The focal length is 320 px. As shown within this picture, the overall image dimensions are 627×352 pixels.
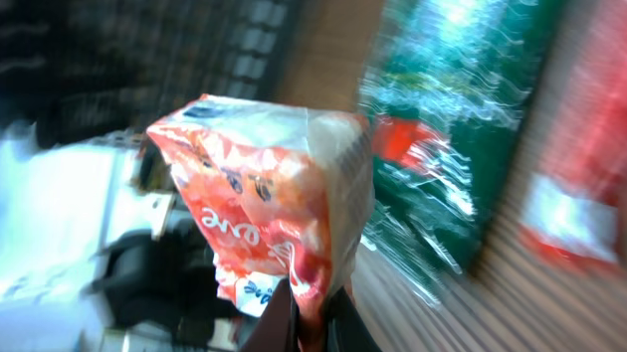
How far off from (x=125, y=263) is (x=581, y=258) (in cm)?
34.5

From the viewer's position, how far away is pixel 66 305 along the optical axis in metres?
0.274

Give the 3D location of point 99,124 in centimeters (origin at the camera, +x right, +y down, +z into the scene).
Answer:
(-19.1, -4.5, 28.4)

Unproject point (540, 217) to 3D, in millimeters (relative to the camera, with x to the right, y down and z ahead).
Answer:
(102, 19, 144)

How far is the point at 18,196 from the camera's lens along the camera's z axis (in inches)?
78.96

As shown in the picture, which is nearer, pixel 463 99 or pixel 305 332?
pixel 305 332

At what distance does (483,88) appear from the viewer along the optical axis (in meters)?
0.166

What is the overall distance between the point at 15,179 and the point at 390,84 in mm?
2575

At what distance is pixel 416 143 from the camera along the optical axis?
0.198 m

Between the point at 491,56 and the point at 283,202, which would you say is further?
the point at 491,56

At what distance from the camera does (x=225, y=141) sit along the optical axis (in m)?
0.078

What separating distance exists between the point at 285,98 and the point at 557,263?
13.55 inches

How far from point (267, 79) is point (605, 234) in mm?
413

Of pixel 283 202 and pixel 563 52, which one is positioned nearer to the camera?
pixel 283 202

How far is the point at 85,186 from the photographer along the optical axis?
6.992 ft

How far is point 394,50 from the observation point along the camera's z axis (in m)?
0.230

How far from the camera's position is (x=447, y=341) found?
7.03 inches

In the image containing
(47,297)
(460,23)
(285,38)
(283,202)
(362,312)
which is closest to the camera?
(283,202)

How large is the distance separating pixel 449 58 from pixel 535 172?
0.259 ft

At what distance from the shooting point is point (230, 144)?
7.7 centimetres

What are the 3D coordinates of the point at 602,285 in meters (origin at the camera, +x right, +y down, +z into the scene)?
(0.113, 0.043, 0.126)

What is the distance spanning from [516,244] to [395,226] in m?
0.067

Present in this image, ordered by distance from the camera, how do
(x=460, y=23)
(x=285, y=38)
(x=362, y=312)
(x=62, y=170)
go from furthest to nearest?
(x=62, y=170)
(x=285, y=38)
(x=362, y=312)
(x=460, y=23)
